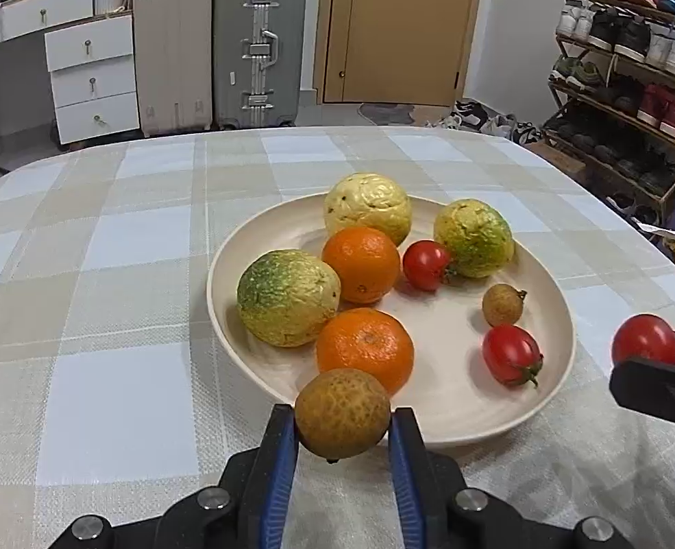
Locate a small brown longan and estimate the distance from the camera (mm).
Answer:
(504, 304), 213 mm

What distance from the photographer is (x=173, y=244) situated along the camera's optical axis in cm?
27.1

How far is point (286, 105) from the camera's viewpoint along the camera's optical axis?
159.2 centimetres

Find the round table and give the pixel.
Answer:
(79, 290)

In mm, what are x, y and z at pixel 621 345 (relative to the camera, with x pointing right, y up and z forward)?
(101, -23, 124)

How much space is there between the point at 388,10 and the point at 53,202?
216.1cm

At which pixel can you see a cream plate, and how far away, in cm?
(549, 290), 22.8 cm

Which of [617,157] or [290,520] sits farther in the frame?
[617,157]

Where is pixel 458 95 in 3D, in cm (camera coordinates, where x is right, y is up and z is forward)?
(74.3, 112.0, 237.9)

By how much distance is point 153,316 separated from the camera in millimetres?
216

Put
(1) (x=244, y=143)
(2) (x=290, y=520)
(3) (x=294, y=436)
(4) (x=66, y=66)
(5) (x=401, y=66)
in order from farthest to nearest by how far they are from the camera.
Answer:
(5) (x=401, y=66) > (4) (x=66, y=66) > (1) (x=244, y=143) > (2) (x=290, y=520) > (3) (x=294, y=436)

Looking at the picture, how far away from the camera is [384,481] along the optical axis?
153 mm

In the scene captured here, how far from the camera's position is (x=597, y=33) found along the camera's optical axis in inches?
43.87

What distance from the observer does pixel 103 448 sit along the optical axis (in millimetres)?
149

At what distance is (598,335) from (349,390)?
8.21 inches

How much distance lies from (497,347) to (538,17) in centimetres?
224.5

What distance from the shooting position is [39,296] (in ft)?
0.71

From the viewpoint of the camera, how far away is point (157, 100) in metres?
1.42

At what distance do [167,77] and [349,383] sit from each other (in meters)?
1.63

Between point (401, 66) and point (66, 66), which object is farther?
point (401, 66)

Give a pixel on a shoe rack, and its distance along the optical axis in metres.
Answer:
[640, 71], 1.139 metres
